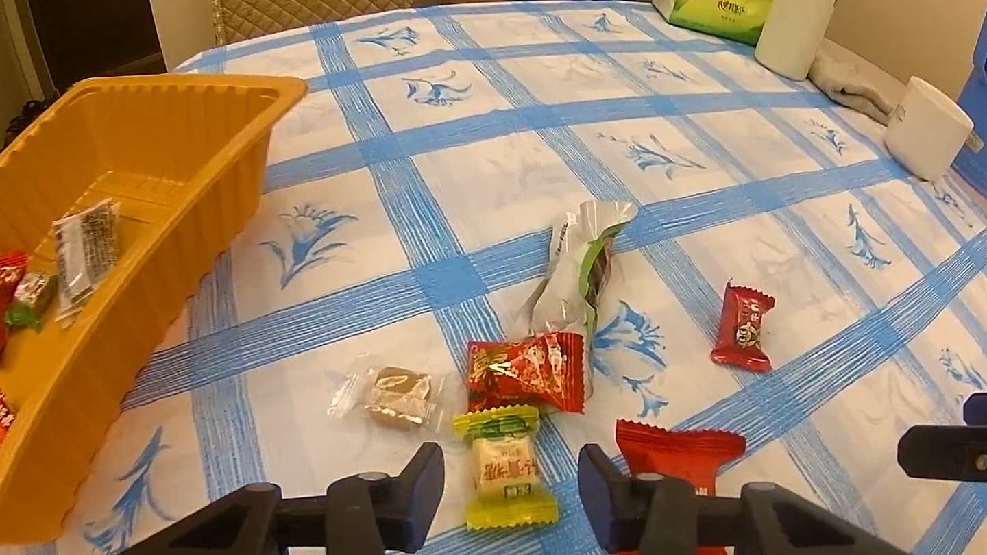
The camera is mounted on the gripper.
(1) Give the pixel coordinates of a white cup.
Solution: column 927, row 126
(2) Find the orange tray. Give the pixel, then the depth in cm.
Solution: column 204, row 225, 20cm
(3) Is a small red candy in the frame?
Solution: yep
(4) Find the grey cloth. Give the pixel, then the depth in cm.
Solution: column 848, row 81, 43cm
